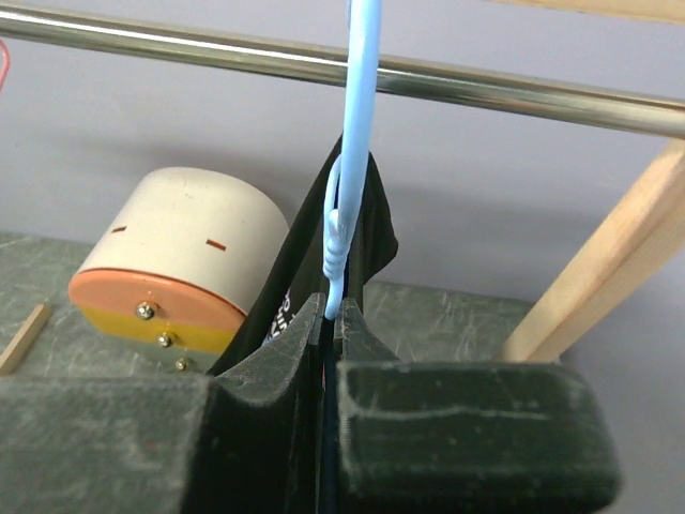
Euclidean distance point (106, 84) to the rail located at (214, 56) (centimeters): 47
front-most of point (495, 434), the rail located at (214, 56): point (495, 434)
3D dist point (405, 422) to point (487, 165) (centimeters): 52
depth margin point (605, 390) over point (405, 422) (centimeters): 55
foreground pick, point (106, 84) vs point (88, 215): point (106, 84)
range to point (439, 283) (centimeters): 72
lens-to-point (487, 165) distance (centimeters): 51
